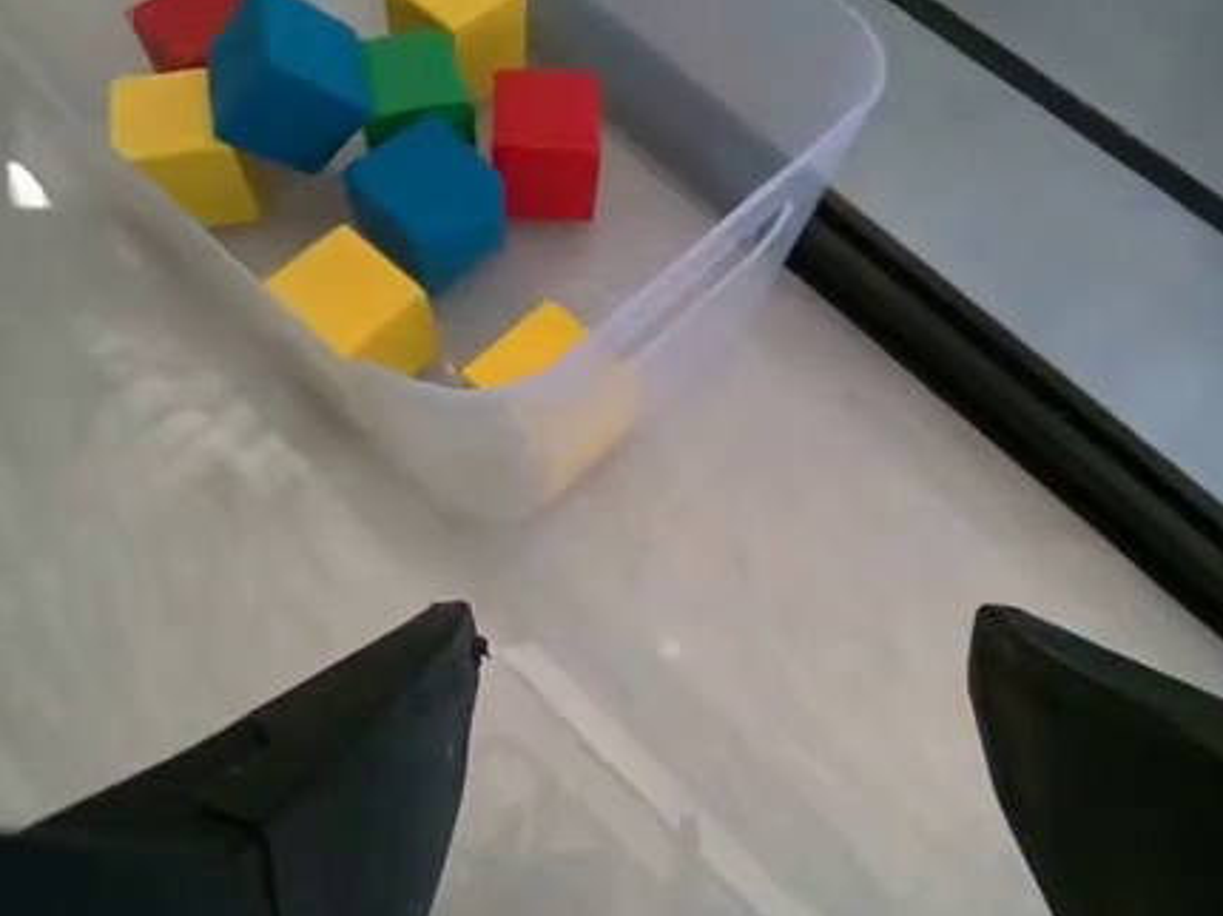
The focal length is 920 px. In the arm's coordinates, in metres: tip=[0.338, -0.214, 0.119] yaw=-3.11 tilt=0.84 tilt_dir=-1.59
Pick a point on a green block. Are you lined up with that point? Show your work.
Green block: pixel (416, 78)
Spot straight below the gripper: (648, 814)
Gap right in the image ~ -0.067 m
Gap up in the image ~ 0.185 m
Image right, in the arm's axes = (cos(yaw), sin(yaw)) = (cos(-3.11), sin(-3.11)) = (-1.000, -0.032)
Image up, in the arm's axes = (-sin(yaw), cos(yaw)) = (0.032, -1.000)
Move = gap right * image right + gap up * image up = -0.067 * (-1.000, -0.032) + 0.185 * (0.032, -1.000) = (0.073, -0.183) m
Target = tip + move = (0.338, -0.214) + (0.073, -0.183) = (0.411, -0.397) m
Length of the move = sqrt(0.073**2 + (-0.183)**2) = 0.197 m
Lined up (within 0.02 m)? 0.197 >= 0.02, so no
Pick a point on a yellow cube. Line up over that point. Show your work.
Yellow cube: pixel (163, 135)
Spot straight below the gripper: (648, 814)
Gap right in the image ~ -0.131 m
Gap up in the image ~ 0.160 m
Image right, in the arm's axes = (cos(yaw), sin(yaw)) = (cos(-3.11), sin(-3.11)) = (-1.000, -0.032)
Image up, in the arm's axes = (-sin(yaw), cos(yaw)) = (0.032, -1.000)
Move = gap right * image right + gap up * image up = -0.131 * (-1.000, -0.032) + 0.160 * (0.032, -1.000) = (0.136, -0.156) m
Target = tip + move = (0.338, -0.214) + (0.136, -0.156) = (0.474, -0.370) m
Length of the move = sqrt(0.136**2 + (-0.156)**2) = 0.207 m
Lined up before the move (within 0.02 m)? 0.207 >= 0.02, so no
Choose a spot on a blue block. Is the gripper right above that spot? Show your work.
Blue block: pixel (288, 72)
Spot straight below the gripper: (648, 814)
Gap right in the image ~ -0.094 m
Gap up in the image ~ 0.164 m
Image right, in the arm's axes = (cos(yaw), sin(yaw)) = (cos(-3.11), sin(-3.11)) = (-1.000, -0.032)
Image up, in the arm's axes = (-sin(yaw), cos(yaw)) = (0.032, -1.000)
Move = gap right * image right + gap up * image up = -0.094 * (-1.000, -0.032) + 0.164 * (0.032, -1.000) = (0.099, -0.161) m
Target = tip + move = (0.338, -0.214) + (0.099, -0.161) = (0.437, -0.375) m
Length of the move = sqrt(0.099**2 + (-0.161)**2) = 0.189 m
Lined up (within 0.02 m)? 0.189 >= 0.02, so no
